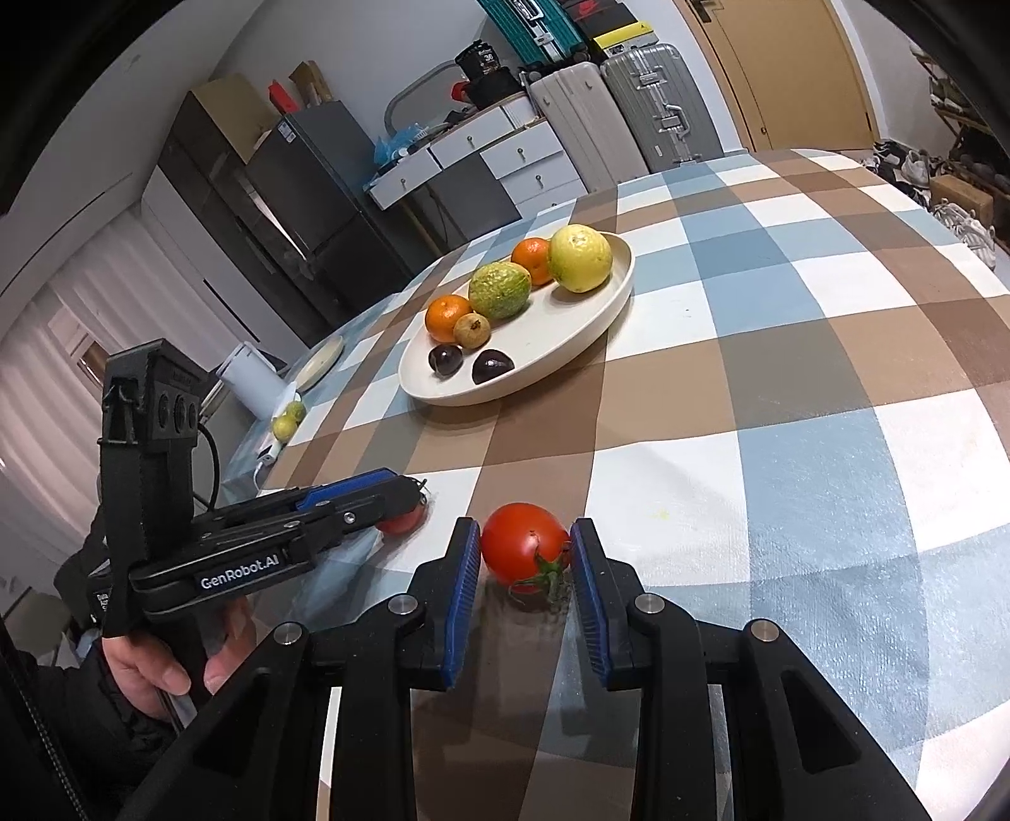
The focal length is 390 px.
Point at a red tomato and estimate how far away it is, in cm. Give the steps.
Position in the image: (524, 545)
Edge pixels: (518, 591), (529, 504)
Apparent size = √((529 - 518)² + (591 - 504)²) = 88 px
Actual size ≈ 2.8 cm
Distance from the camera = focal length × actual size / apparent size = 390 × 2.8 / 88 = 12.4 cm
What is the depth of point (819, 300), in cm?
15.9
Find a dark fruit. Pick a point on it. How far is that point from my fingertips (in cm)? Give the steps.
Where the fingertips would meet: at (526, 544), depth ≈ 12.9 cm
Dark fruit: at (492, 363), depth ≈ 23.1 cm
Ahead = object depth - fingertip depth = 23.1 - 12.9 = 10.2 cm
Right of the fingertips ≈ -2.0 cm
Down from the fingertips ≈ -8.1 cm
Distance = √(ahead² + right² + down²) = √(10.2² + (-2.0)² + (-8.1)²) = 13.2 cm
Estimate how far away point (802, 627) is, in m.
0.09
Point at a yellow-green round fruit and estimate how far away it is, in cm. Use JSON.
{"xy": [580, 257], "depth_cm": 24.1}
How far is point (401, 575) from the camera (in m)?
0.19
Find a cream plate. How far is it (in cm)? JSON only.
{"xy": [559, 323], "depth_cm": 26.0}
